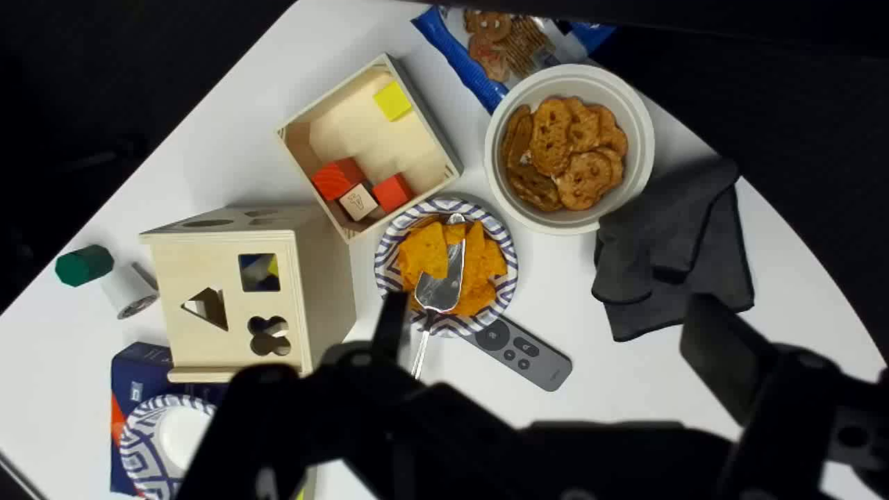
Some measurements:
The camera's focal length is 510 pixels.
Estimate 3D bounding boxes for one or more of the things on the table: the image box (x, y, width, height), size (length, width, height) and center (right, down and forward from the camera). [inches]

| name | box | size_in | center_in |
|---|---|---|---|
| white bowl | [483, 65, 172, 170] | [6.1, 5.8, 2.1] | [4.6, -3.9, 19.5] |

